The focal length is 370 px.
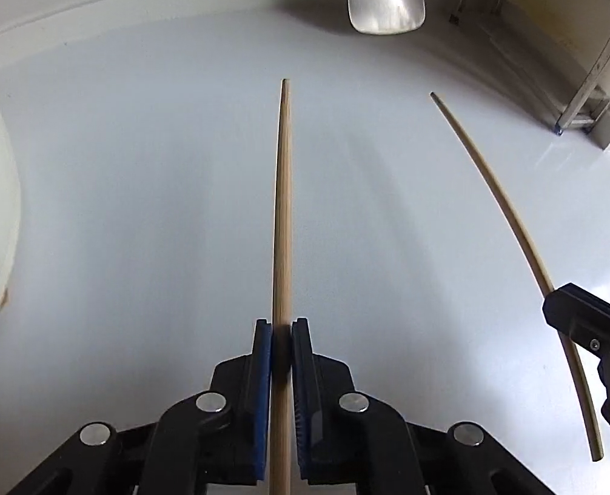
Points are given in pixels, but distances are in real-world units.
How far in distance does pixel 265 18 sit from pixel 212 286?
300 millimetres

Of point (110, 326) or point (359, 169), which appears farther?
point (359, 169)

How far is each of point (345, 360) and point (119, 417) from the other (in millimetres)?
117

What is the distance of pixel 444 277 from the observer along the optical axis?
0.214 meters

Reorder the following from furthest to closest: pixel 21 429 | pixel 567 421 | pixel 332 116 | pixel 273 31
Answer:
pixel 273 31 > pixel 332 116 > pixel 567 421 > pixel 21 429

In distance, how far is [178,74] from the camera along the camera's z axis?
27.7 centimetres

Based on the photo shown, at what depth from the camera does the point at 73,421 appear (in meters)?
0.146

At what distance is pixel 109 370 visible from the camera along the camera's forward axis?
0.533ft

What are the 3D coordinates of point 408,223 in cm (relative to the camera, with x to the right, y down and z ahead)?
(6.5, -1.5, 23.0)

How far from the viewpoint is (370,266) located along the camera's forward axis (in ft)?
0.694

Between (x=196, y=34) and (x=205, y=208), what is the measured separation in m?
0.212

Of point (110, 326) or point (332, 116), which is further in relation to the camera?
point (332, 116)

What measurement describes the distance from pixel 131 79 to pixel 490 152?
0.310 m

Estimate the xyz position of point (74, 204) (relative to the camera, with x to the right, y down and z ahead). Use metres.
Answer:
(-0.146, -0.027, 0.205)

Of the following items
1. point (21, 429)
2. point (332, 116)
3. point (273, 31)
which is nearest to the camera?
point (21, 429)

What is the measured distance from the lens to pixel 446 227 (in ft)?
0.765

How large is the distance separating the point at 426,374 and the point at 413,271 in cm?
6.1

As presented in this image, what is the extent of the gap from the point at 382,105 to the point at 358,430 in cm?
26.9

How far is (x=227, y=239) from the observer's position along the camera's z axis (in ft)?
0.683

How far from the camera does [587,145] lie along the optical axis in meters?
0.318

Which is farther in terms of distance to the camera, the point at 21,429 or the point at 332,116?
the point at 332,116

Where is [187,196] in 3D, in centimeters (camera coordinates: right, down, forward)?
(-7.1, -3.1, 21.9)

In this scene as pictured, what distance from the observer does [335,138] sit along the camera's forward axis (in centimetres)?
25.8
